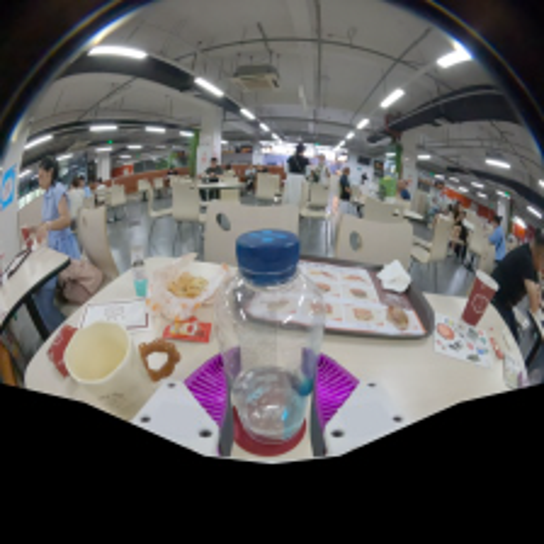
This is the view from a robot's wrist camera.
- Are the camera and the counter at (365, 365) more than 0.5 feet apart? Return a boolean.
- True
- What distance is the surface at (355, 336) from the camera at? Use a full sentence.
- The surface at (355, 336) lies at roughly 1.1 feet from the camera.
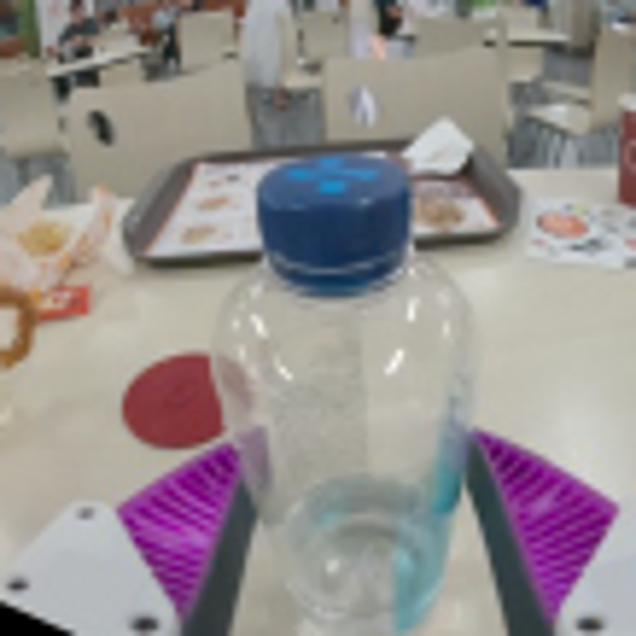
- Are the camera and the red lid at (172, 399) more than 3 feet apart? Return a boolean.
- False
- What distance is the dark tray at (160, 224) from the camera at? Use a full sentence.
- The dark tray at (160, 224) lies at roughly 1.8 feet from the camera.
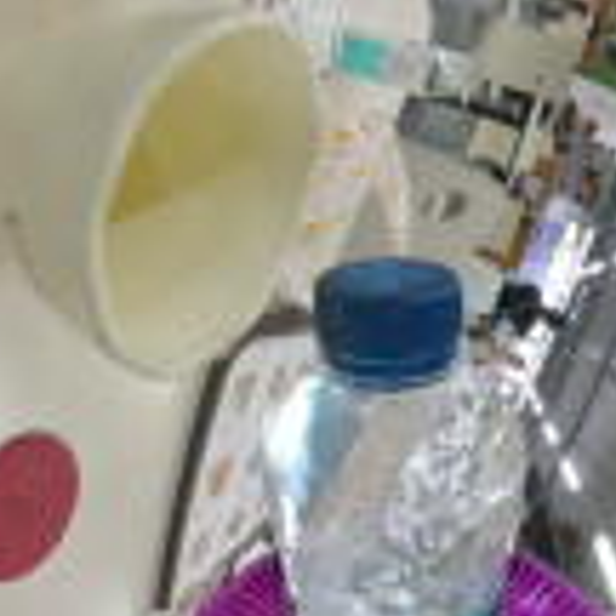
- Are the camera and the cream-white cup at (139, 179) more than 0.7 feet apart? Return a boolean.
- False
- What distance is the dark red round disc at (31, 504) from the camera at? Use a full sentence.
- The dark red round disc at (31, 504) lies at roughly 0.7 feet from the camera.
